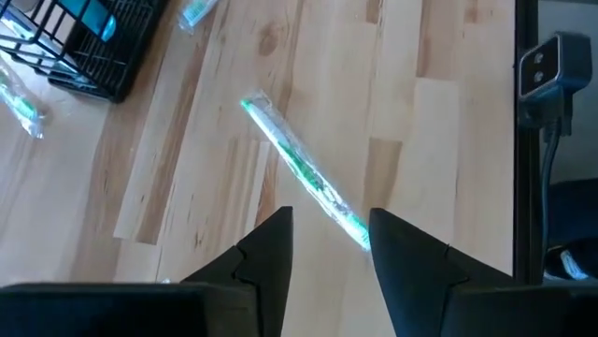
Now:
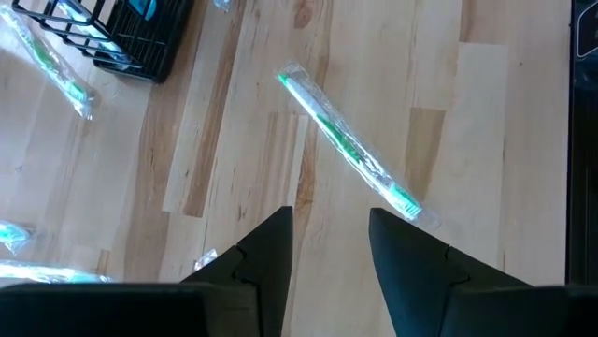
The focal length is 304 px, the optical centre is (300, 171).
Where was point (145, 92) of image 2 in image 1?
[102, 111]
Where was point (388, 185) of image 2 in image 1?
[346, 215]
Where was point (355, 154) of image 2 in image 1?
[314, 183]
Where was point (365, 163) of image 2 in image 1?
[324, 192]
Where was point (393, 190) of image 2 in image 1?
[351, 219]
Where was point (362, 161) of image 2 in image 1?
[321, 190]
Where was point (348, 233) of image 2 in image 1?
[306, 262]
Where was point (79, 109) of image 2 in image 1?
[28, 127]
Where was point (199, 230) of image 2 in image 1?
[152, 258]
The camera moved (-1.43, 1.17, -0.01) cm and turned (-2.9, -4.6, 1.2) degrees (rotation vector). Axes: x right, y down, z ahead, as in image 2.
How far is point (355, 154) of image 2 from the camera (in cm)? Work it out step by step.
In image 1: (314, 183)
Lens distortion: small
Corrected for the turn = (314, 183) rotated by (2.9, 4.6, -1.2) degrees = (339, 167)
Shift in x = 339 - 355 = -16 px
Pixels from centre = 339 - 300 = 39 px
Depth = (focal length · move right - pixels from centre · move ahead) / shift = (304 · (-1.43) - 39 · (-0.01)) / (-16) = (-434.72 - (-0.39)) / (-16) = -434.33 / (-16) = 27.1 cm
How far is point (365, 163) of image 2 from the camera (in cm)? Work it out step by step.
In image 1: (324, 192)
Lens distortion: small
Corrected for the turn = (324, 192) rotated by (2.9, 4.6, -1.2) degrees = (349, 176)
Shift in x = 349 - 365 = -16 px
Pixels from centre = 349 - 300 = 49 px
Depth = (focal length · move right - pixels from centre · move ahead) / shift = (304 · (-1.43) - 49 · (-0.01)) / (-16) = (-434.72 - (-0.49)) / (-16) = -434.23 / (-16) = 27.1 cm
